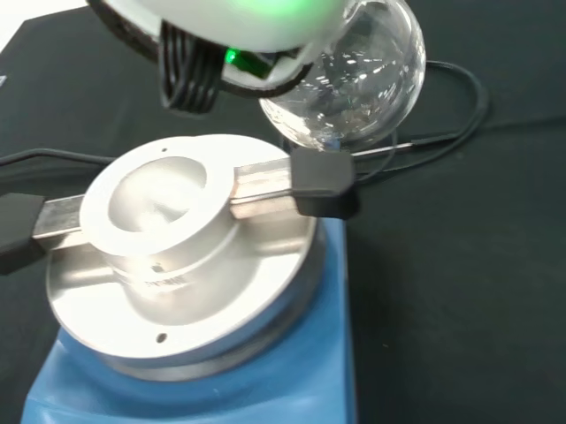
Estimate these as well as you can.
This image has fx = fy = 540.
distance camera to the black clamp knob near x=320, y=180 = 0.242 m
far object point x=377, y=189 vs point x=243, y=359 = Point x=377, y=189
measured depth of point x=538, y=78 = 0.435 m
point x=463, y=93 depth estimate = 0.444 m
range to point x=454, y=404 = 0.282 m
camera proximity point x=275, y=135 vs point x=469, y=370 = Point x=469, y=370
